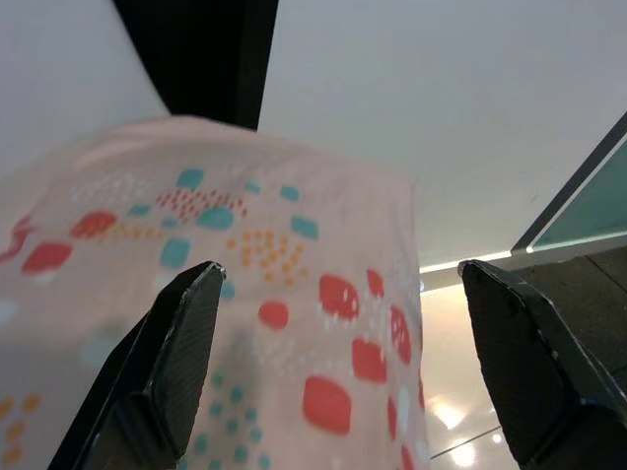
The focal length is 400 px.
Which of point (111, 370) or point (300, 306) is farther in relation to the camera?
point (300, 306)

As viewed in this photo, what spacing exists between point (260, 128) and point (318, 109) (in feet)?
0.301

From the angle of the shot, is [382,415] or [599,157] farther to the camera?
[599,157]

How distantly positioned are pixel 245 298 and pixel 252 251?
0.159 feet

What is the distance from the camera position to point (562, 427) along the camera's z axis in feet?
0.221

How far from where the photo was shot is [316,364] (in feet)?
0.802

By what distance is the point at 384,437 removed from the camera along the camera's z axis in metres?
0.233

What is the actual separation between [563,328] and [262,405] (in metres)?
0.169

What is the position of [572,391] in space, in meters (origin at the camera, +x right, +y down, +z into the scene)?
(0.042, 0.026, 0.065)

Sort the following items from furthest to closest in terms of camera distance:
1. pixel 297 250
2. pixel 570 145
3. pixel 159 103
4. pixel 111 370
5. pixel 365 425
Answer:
pixel 570 145, pixel 159 103, pixel 297 250, pixel 365 425, pixel 111 370

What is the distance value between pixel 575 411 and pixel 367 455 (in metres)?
0.179

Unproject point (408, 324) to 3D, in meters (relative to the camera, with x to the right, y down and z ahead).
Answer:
(0.078, 0.074, 0.331)

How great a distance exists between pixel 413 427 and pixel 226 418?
136mm

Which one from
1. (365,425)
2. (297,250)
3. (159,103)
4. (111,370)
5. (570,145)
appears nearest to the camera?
(111,370)

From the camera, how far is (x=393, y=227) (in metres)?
0.427

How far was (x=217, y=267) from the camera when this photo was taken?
0.362 ft

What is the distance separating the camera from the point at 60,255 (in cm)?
26.2

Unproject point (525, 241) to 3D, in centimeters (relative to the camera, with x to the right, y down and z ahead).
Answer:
(58.5, 1.9, 109.9)

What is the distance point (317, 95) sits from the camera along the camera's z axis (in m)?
0.580

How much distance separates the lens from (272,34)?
0.502 m

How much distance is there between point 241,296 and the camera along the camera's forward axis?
262mm

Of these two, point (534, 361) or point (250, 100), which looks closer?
point (534, 361)

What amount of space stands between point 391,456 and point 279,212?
0.681ft
